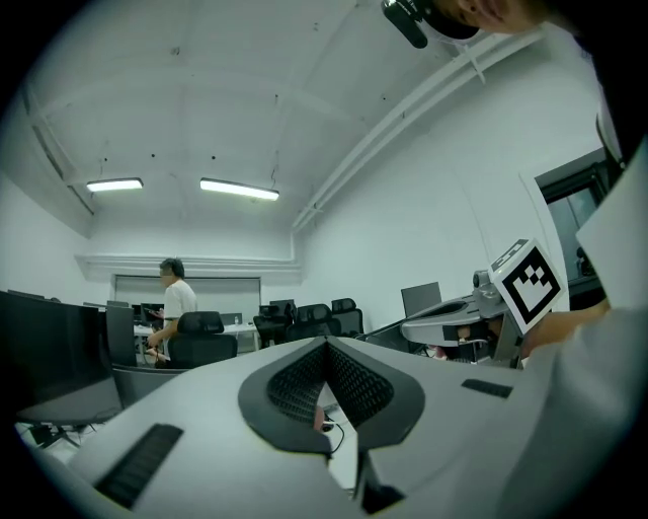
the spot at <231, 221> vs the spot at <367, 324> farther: The spot at <231, 221>
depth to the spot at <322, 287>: 3.1 metres
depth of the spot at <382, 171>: 1.9 metres
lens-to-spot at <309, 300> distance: 3.5 metres
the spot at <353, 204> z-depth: 2.3 metres
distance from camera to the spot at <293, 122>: 1.7 metres
